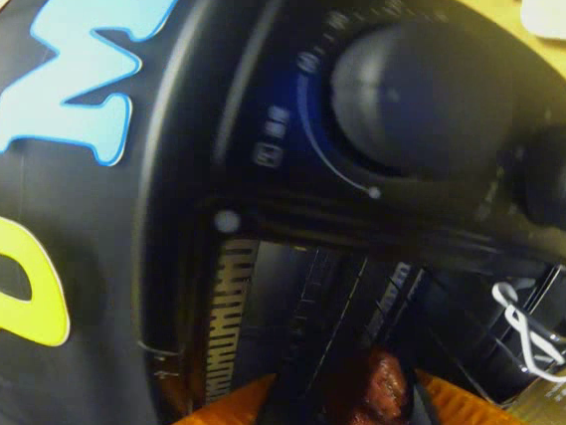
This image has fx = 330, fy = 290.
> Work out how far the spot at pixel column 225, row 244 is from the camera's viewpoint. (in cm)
Roughly 7.3cm.
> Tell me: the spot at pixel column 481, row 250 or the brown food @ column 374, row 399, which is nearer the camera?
The spot at pixel column 481, row 250.
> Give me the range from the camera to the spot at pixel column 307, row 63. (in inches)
Roughly 2.3in.
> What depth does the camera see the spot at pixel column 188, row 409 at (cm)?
Roughly 9.7cm.
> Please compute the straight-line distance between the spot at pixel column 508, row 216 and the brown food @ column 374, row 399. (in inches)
Roughly 3.9in.
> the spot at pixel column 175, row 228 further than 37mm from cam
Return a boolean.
True
